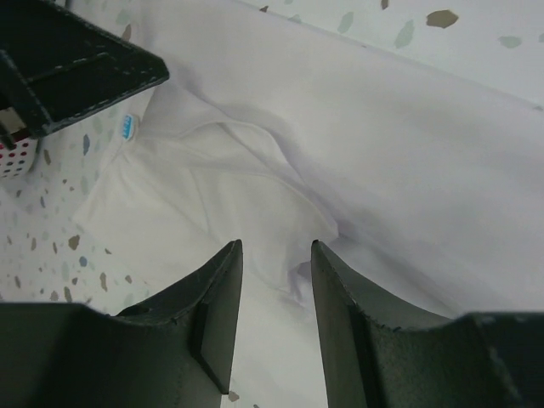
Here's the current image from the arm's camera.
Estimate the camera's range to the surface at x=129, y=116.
About 290 millimetres.
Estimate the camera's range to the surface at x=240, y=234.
About 225 millimetres.
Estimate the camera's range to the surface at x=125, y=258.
About 296 millimetres.
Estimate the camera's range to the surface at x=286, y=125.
About 211 millimetres.
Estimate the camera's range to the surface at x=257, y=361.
About 238 millimetres.
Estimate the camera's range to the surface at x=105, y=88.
About 178 millimetres.
